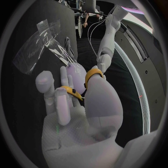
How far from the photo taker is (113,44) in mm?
232

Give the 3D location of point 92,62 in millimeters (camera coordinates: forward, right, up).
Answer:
(1173, 250, 442)

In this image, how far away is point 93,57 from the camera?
126.6cm

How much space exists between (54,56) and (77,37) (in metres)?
2.756

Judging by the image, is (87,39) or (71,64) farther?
(87,39)

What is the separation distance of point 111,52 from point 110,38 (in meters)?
0.096

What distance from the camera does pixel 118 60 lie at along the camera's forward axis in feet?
4.253

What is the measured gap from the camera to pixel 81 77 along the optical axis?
0.758 feet

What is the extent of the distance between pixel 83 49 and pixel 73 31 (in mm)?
1176

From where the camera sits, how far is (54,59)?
0.186m

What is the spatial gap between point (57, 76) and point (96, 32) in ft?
9.427

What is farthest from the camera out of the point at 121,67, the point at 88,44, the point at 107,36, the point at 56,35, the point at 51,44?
the point at 88,44

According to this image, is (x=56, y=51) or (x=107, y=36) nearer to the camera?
(x=56, y=51)

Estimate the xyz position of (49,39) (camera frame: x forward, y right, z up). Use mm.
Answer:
(122, -129, 139)

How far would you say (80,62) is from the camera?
1.176 meters

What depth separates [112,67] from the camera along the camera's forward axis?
1151 millimetres

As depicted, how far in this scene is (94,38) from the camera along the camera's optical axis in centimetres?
205.2
